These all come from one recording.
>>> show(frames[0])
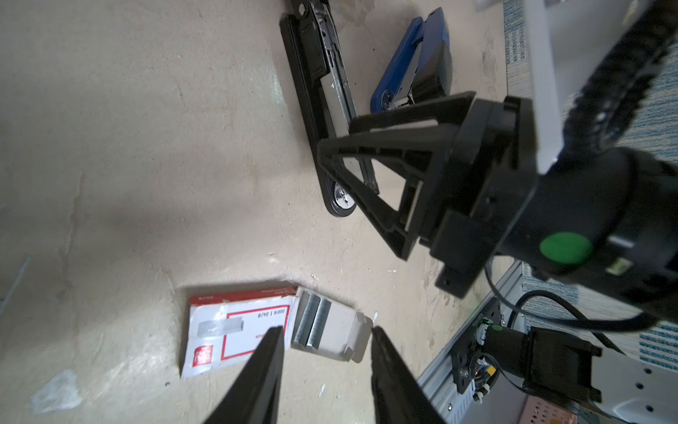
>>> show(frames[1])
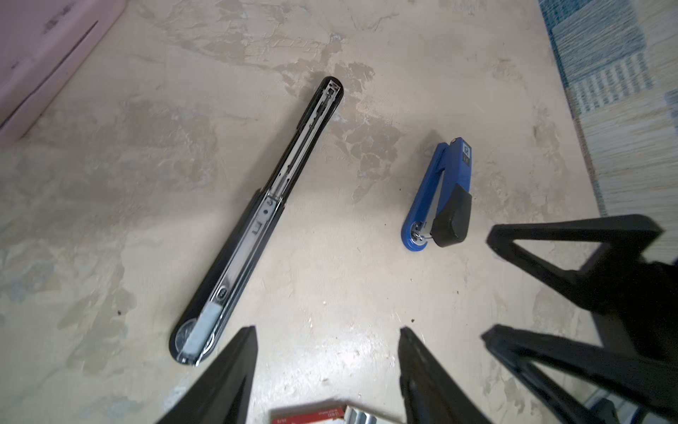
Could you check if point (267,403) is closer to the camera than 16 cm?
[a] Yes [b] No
b
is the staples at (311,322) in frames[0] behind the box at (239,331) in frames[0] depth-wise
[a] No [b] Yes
b
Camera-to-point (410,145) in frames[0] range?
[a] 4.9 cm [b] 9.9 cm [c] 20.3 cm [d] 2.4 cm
b
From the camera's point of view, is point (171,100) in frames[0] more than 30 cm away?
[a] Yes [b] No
b
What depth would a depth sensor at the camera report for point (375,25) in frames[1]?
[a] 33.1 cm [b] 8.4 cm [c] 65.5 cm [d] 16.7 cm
a
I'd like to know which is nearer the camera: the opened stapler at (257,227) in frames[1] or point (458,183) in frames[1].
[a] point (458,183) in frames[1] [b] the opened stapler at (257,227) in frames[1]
b
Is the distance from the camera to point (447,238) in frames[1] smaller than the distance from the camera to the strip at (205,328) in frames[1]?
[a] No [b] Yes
a
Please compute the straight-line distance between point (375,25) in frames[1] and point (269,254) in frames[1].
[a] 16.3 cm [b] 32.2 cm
b
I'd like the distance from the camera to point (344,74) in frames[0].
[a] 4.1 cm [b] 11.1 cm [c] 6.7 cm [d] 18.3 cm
d
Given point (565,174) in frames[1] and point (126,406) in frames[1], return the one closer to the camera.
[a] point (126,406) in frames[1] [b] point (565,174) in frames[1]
a
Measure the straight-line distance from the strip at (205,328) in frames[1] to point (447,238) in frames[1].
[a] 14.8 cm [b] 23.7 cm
b
